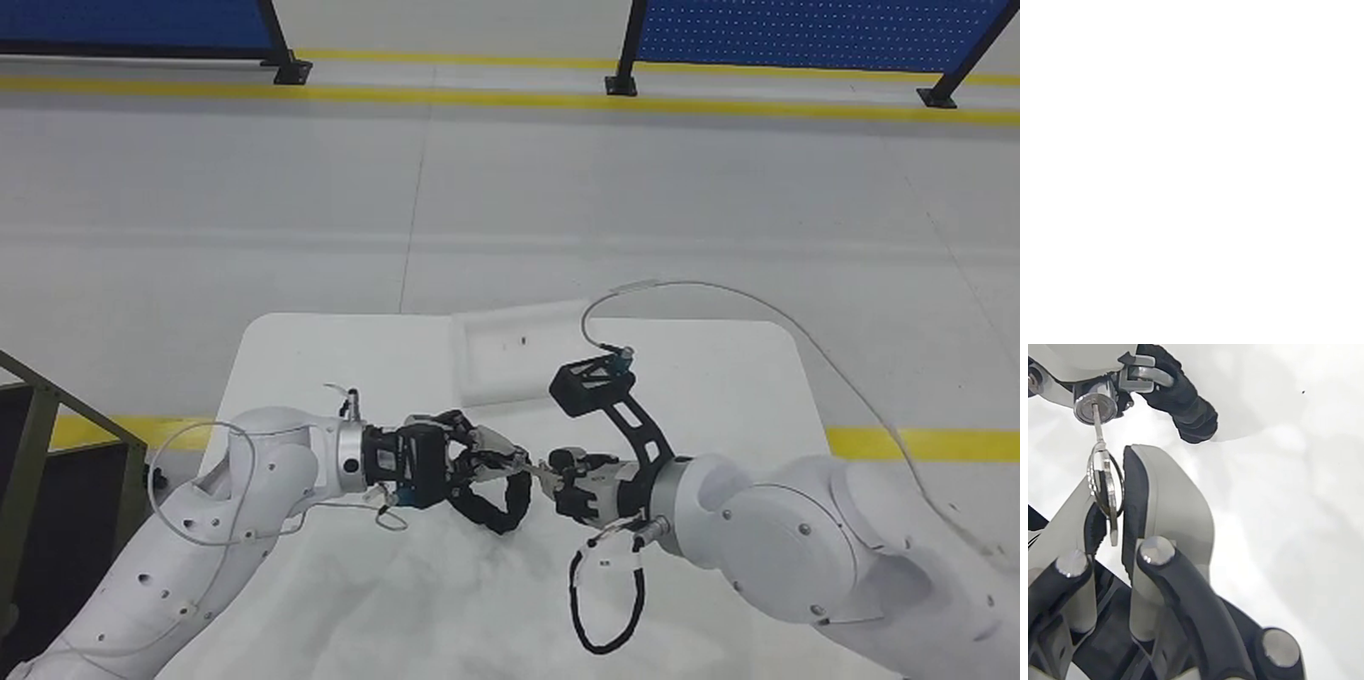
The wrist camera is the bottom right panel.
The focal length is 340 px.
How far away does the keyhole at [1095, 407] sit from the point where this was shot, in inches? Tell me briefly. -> In this image, the depth of the keyhole at [1095, 407] is roughly 5.3 inches.
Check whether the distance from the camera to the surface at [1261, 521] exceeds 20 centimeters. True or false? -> True
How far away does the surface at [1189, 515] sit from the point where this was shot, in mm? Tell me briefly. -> The z-distance from the camera to the surface at [1189, 515] is 102 millimeters.
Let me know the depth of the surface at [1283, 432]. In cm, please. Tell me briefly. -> The surface at [1283, 432] is at a depth of 36.9 centimeters.
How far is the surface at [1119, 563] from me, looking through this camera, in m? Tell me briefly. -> The z-distance from the camera to the surface at [1119, 563] is 0.442 meters.
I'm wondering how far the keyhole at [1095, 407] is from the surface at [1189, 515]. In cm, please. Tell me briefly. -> The estimated distance from the keyhole at [1095, 407] to the surface at [1189, 515] is 6.9 centimeters.
